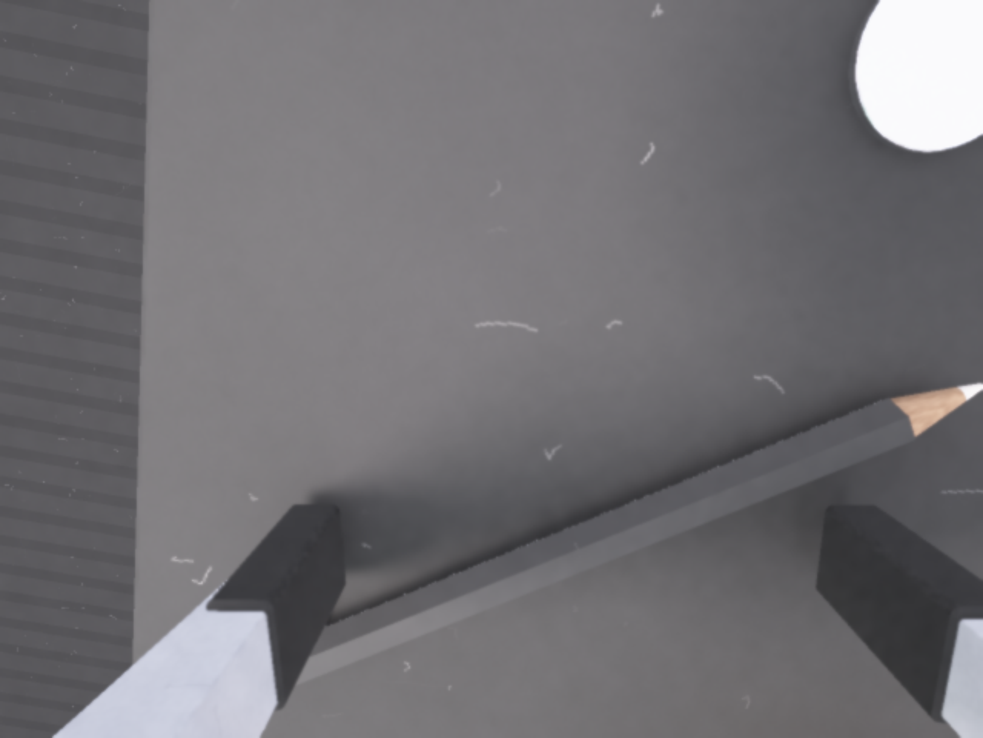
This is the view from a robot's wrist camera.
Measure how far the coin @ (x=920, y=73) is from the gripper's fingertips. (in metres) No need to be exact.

0.09 meters from the fingertips.

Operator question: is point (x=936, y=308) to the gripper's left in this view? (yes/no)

No

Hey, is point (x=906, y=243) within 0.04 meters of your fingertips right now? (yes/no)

No

